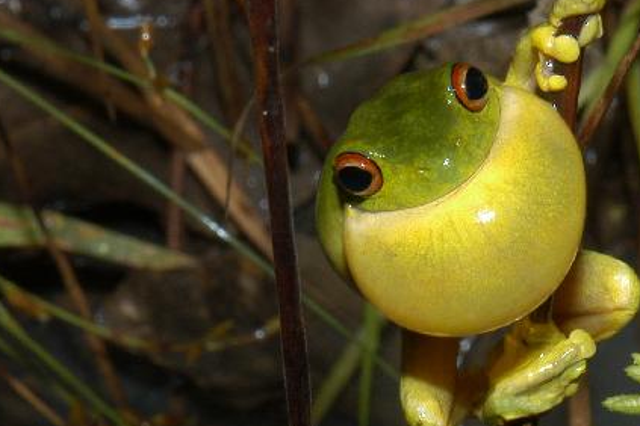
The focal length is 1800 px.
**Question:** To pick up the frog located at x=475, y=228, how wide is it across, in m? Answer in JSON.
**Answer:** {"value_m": 0.020}

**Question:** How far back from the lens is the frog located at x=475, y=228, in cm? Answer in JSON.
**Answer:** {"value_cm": 12.0}

